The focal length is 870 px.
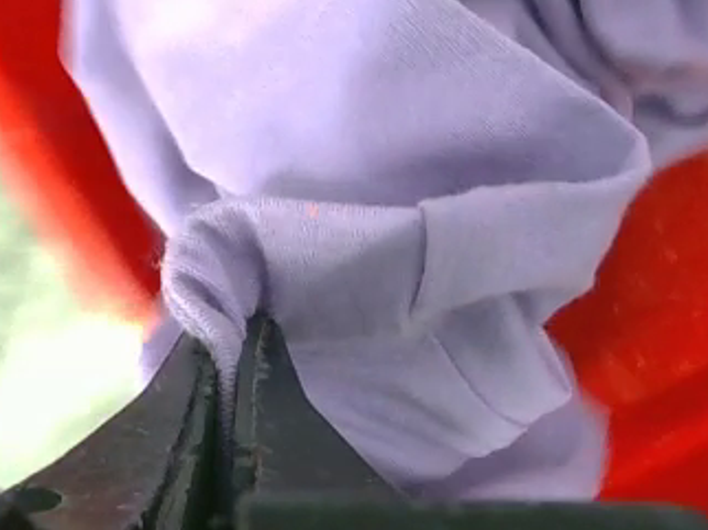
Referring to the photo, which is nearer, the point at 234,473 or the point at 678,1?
the point at 234,473

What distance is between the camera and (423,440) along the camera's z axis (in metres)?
0.16

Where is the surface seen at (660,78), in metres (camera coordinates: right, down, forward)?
(0.086, -0.053, 0.252)

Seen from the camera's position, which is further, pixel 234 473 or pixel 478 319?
pixel 478 319

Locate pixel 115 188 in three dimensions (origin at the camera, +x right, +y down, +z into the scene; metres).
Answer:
(-0.073, -0.024, 0.258)

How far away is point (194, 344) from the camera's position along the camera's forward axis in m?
0.13

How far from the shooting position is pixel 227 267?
13.4 centimetres

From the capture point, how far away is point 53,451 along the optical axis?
0.36 metres

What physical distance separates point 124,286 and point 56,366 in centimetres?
12.1

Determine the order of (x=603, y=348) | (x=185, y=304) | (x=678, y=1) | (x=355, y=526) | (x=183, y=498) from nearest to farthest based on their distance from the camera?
(x=355, y=526) < (x=183, y=498) < (x=185, y=304) < (x=678, y=1) < (x=603, y=348)

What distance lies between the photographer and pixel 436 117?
0.16 metres

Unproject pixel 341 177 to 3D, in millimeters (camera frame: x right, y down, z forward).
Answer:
(-3, -17, 163)

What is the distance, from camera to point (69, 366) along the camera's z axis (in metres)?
0.35

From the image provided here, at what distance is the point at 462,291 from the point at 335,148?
3.6cm

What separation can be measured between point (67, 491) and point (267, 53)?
0.379ft

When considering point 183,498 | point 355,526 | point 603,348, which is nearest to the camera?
point 355,526

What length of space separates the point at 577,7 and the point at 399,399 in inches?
5.52

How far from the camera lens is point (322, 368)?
0.489ft

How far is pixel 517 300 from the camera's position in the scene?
6.71 inches

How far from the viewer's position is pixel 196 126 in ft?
0.58

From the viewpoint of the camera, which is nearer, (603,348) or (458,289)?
(458,289)

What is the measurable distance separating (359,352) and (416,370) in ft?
0.04

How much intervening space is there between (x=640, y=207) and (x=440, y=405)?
0.16m
